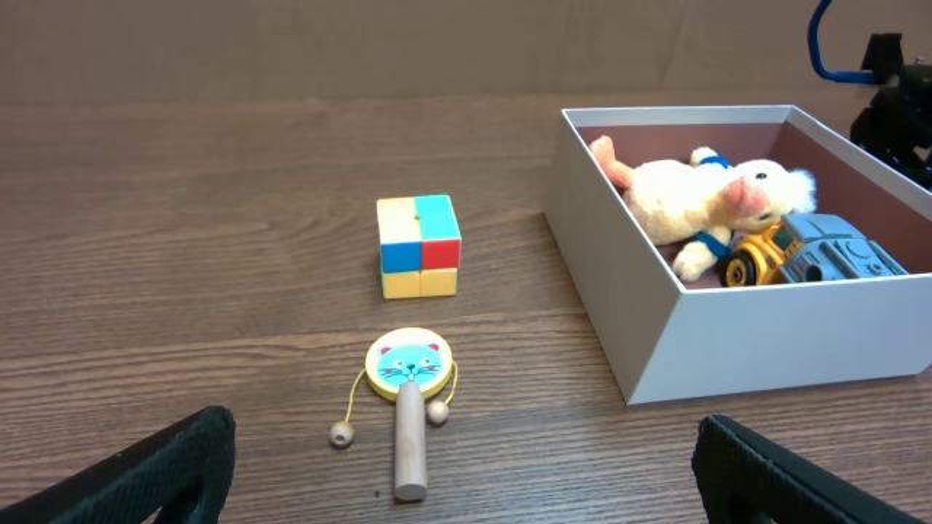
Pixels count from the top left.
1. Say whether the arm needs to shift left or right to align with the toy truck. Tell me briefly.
Confirmed: right.
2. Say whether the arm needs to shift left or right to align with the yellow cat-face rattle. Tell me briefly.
Confirmed: left.
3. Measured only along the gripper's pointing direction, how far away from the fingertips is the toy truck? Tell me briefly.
18.1 centimetres ahead.
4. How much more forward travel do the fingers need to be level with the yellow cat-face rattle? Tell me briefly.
Roughly 14.2 centimetres ahead of the tips.
